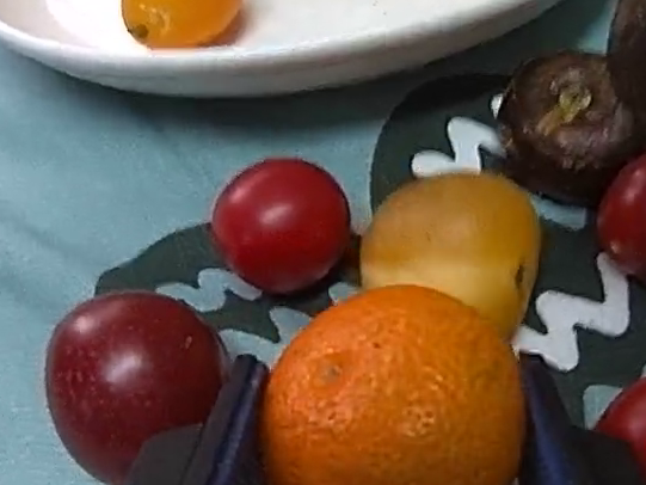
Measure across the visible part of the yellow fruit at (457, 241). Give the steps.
Physical span ≈ 3.4 cm
Edges: (375, 212), (538, 270)
Span in the image = √((538 - 375)² + (270 - 212)²) = 173 px
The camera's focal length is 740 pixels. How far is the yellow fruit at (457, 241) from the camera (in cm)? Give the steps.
Distance = focal length × physical span / span in the image = 740 × 3.4 / 173 = 14.5 cm
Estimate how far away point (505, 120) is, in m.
0.178
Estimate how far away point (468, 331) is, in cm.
10.9
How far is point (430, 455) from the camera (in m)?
0.095
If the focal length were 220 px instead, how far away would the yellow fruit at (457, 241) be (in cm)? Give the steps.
Distance = focal length × physical span / span in the image = 220 × 3.4 / 173 = 4.3 cm
